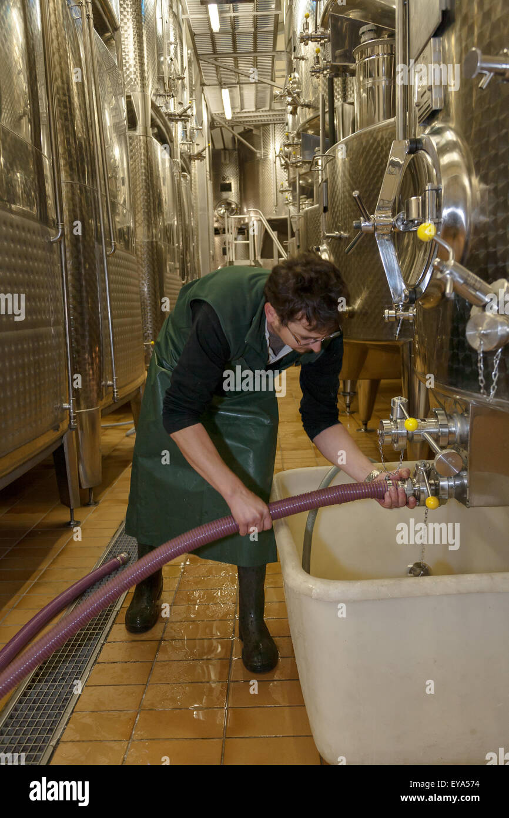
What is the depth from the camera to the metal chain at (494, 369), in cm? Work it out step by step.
Edge pixels: (499, 348), (492, 399)
Real size parallel to the image plane ≈ 8.3 cm
Size in pixels = √((499 − 492)² + (399 − 348)²) = 51 px
Focal length ≈ 590 px
Distance = focal length × real size / size in pixels = 590 × 8.3 / 51 = 96.0 cm
